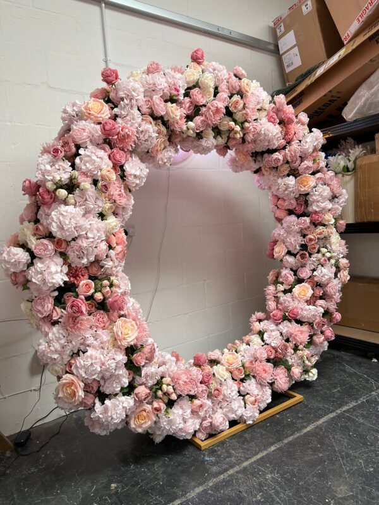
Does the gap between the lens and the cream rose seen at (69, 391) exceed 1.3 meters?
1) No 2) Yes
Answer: 2) Yes
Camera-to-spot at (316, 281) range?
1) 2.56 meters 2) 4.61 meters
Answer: 1) 2.56 meters
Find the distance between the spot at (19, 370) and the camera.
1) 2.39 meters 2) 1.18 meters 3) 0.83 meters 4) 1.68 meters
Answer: 1) 2.39 meters
